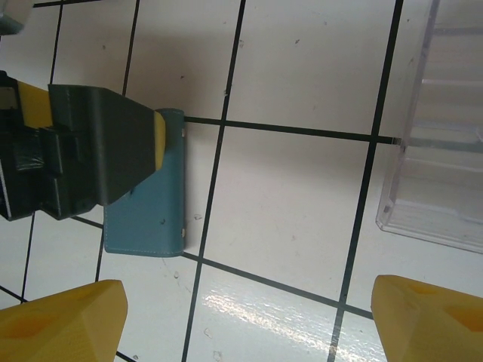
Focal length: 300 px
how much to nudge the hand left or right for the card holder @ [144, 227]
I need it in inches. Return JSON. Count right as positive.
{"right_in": -2.9}
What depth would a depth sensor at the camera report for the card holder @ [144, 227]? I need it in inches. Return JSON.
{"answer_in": 8.5}
